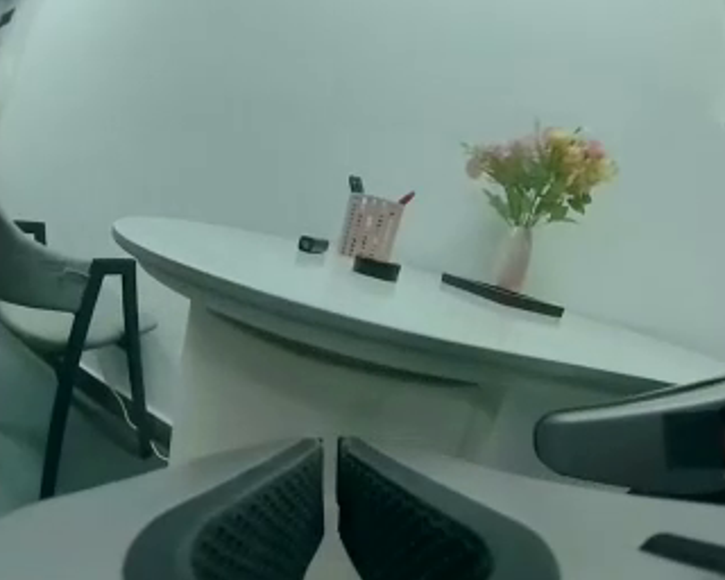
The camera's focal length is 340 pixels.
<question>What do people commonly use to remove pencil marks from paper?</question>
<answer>An eraser</answer>
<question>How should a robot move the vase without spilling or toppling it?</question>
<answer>Grip the body of the vase gently and keep it upright while lifting slowly.</answer>
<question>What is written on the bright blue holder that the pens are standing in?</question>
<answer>The holder is pink, not blue</answer>
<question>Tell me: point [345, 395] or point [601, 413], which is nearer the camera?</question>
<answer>Pretty sure it's point [601, 413].</answer>
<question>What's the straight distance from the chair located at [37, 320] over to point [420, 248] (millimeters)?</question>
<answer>About 978 mm apart.</answer>
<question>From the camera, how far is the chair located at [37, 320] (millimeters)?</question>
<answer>It's about 656 mm away.</answer>
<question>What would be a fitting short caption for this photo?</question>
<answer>Gripper facing a tidy white table</answer>
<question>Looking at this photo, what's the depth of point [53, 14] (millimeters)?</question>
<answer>It's 1122 mm away.</answer>
